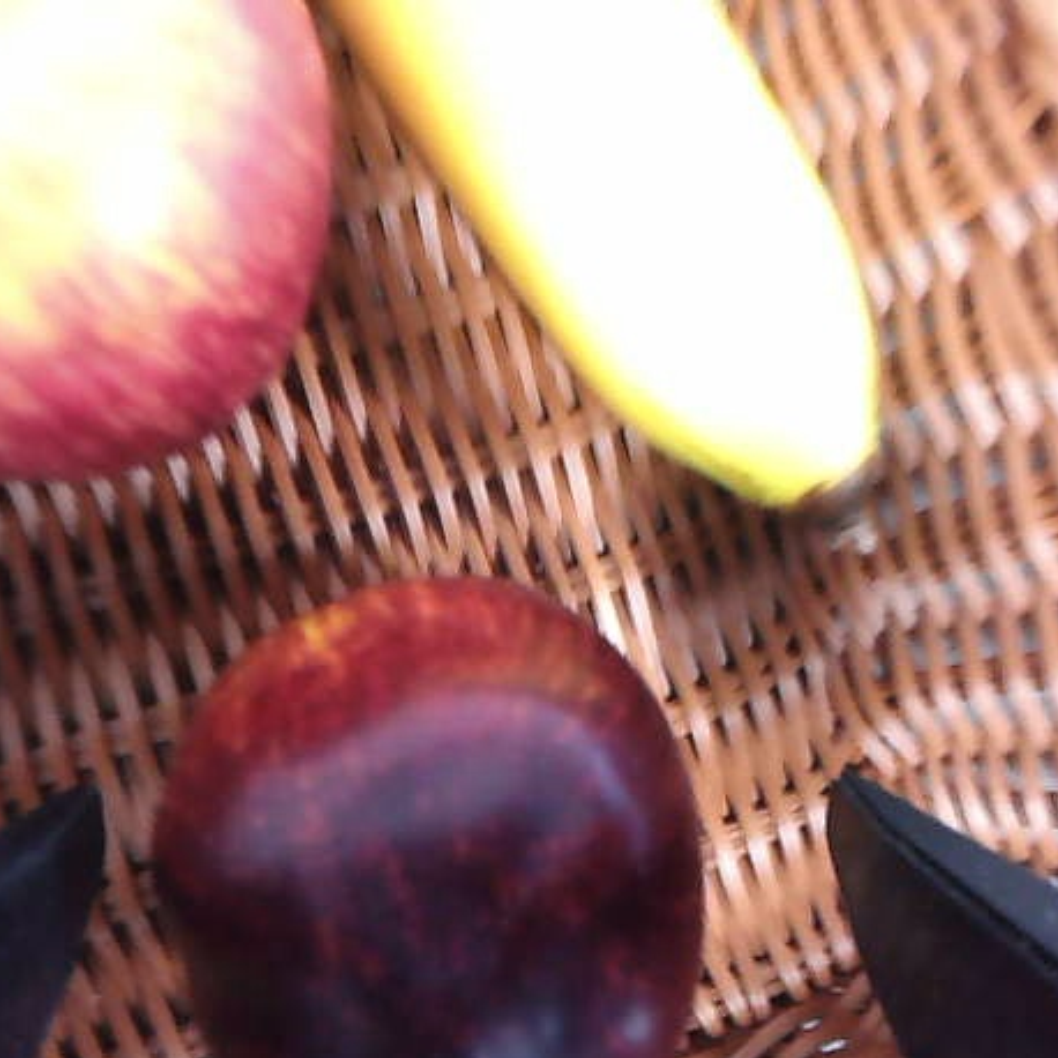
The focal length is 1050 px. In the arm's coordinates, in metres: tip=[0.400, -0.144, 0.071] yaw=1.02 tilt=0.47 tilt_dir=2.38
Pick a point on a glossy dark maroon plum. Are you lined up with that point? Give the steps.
Glossy dark maroon plum: pixel (433, 844)
Spot straight below the gripper: (478, 807)
Error right in the image ≈ -0.006 m
Error up in the image ≈ 0.001 m
Image right, in the arm's axes = (cos(yaw), sin(yaw)) = (cos(1.02), sin(1.02)) = (0.523, 0.852)
Image up, in the arm's axes = (-sin(yaw), cos(yaw)) = (-0.852, 0.523)
Move = error right × image right + error up × image up = -0.006 × (0.523, 0.852) + 0.001 × (-0.852, 0.523) = (-0.004, -0.005) m
New position = tip + move = (0.400, -0.144) + (-0.004, -0.005) = (0.396, -0.149) m
Length of the move = √((-0.004)² + (-0.005)²) = 0.006 m
Lined up (within 0.02 m)? 0.006 < 0.02, so yes
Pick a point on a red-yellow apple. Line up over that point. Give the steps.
Red-yellow apple: pixel (3, 220)
Spot straight below the gripper: (478, 807)
Error right in the image ≈ -0.042 m
Error up in the image ≈ 0.053 m
Image right, in the arm's axes = (cos(yaw), sin(yaw)) = (cos(1.02), sin(1.02)) = (0.523, 0.852)
Image up, in the arm's axes = (-sin(yaw), cos(yaw)) = (-0.852, 0.523)
Move = error right × image right + error up × image up = -0.042 × (0.523, 0.852) + 0.053 × (-0.852, 0.523) = (-0.067, -0.008) m
New position = tip + move = (0.400, -0.144) + (-0.067, -0.008) = (0.333, -0.152) m
Length of the move = √((-0.067)² + (-0.008)²) = 0.067 m
Already lined up (within 0.02 m)? 0.067 ≥ 0.02, so no
